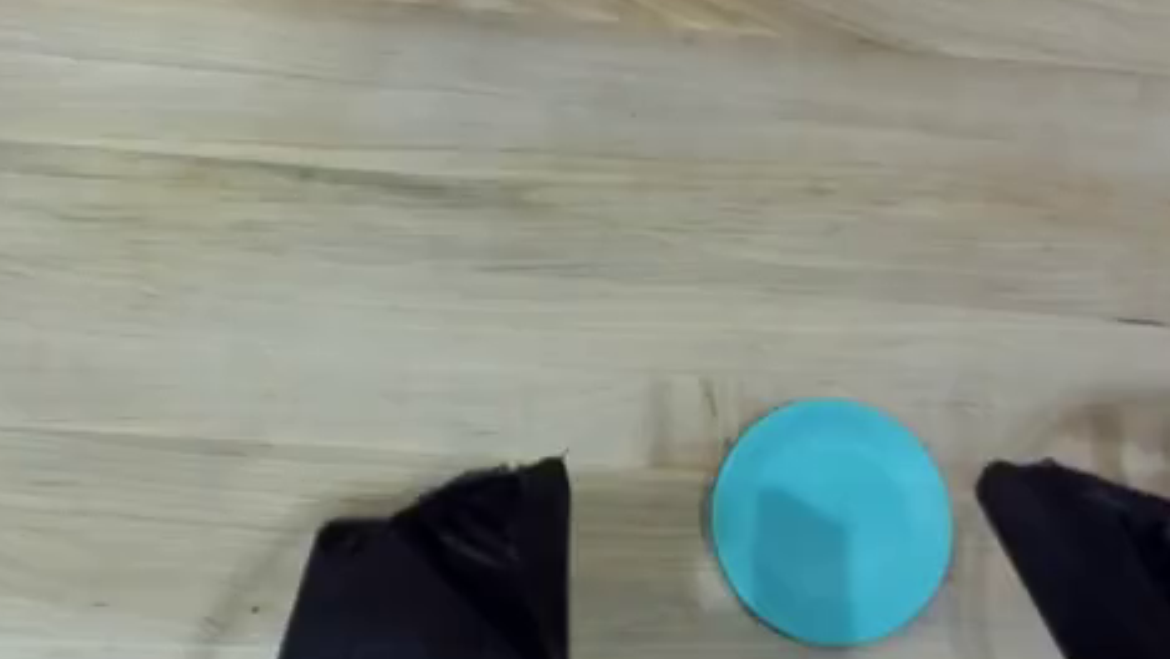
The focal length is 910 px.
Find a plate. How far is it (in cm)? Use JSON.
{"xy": [829, 525], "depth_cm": 43.1}
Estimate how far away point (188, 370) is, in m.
0.426
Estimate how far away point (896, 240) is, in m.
0.461
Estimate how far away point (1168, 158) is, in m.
0.479
